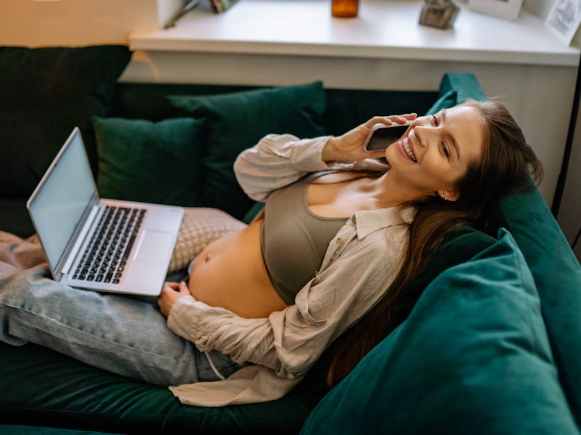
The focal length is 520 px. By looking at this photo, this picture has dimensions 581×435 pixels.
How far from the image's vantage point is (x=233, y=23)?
78.0 inches

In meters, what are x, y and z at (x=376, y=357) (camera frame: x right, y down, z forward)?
(0.14, 0.23, 0.84)

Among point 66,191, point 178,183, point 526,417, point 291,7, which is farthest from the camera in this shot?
point 291,7

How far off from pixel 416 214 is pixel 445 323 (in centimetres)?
48

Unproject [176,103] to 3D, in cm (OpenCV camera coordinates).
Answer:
(-40, -40, 183)

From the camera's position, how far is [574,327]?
0.79 m

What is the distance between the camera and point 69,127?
1805 mm

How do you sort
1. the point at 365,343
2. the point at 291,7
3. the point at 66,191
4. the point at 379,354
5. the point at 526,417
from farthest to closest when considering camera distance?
1. the point at 291,7
2. the point at 66,191
3. the point at 365,343
4. the point at 379,354
5. the point at 526,417

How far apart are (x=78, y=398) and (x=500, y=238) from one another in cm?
95

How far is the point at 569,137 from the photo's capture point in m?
1.38

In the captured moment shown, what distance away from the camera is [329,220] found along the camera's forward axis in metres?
1.23

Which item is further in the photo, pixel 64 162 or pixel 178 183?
pixel 178 183

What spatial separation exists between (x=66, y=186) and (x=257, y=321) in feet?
2.07

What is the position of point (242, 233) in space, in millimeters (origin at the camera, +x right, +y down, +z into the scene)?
(-132, 44, 1453)

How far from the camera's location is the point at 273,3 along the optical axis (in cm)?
222

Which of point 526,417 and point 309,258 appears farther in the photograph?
point 309,258

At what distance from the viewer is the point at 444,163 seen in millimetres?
1116

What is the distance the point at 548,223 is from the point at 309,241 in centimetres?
51

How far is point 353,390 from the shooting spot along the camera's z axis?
2.78ft

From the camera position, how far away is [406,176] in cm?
116

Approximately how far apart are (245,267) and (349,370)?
1.23ft

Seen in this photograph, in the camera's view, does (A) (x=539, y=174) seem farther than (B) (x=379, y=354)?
Yes

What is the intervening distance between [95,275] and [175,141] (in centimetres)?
55
